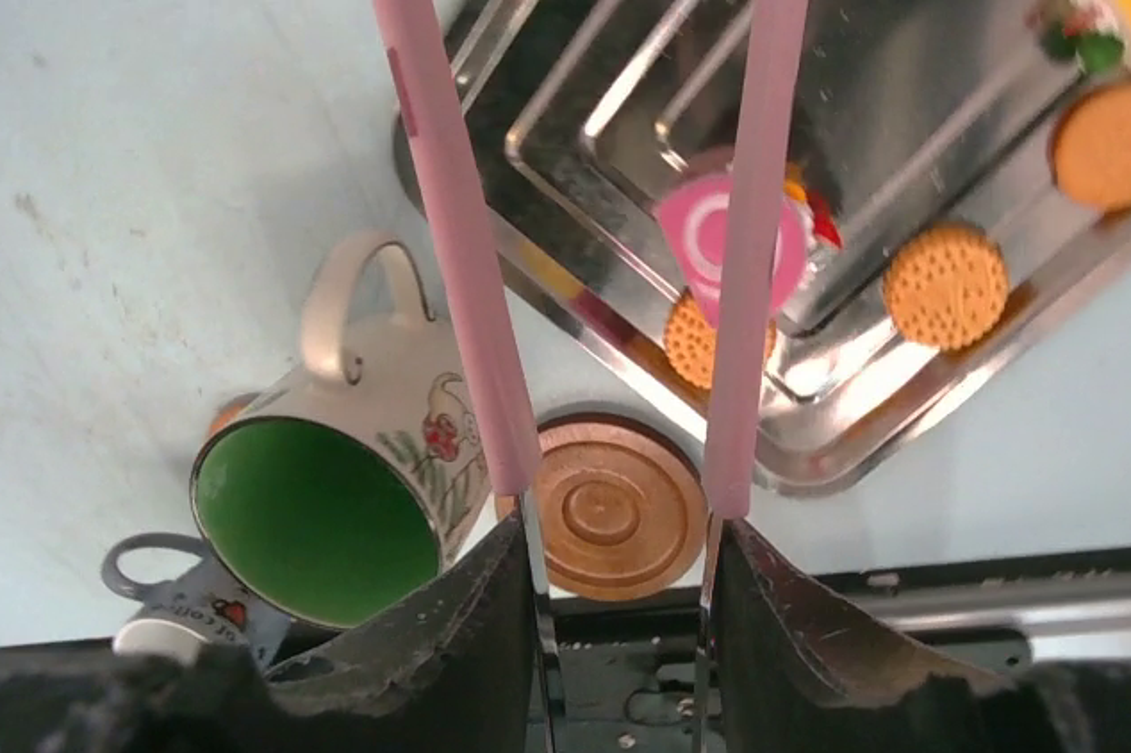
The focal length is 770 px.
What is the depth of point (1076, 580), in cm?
39.2
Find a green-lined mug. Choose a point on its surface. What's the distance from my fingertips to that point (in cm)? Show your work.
Where the fingertips would meet: pixel (621, 522), depth ≈ 14.9 cm
Green-lined mug: pixel (338, 486), depth ≈ 31.7 cm
Ahead = object depth - fingertip depth = 31.7 - 14.9 = 16.8 cm
Right of the fingertips ≈ -11.8 cm
Down from the fingertips ≈ 0.5 cm
Straight-line distance = sqrt(ahead^2 + right^2 + down^2) = sqrt(16.8^2 + (-11.8)^2 + 0.5^2) = 20.5 cm
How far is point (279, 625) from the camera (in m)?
0.42
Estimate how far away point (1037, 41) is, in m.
0.27
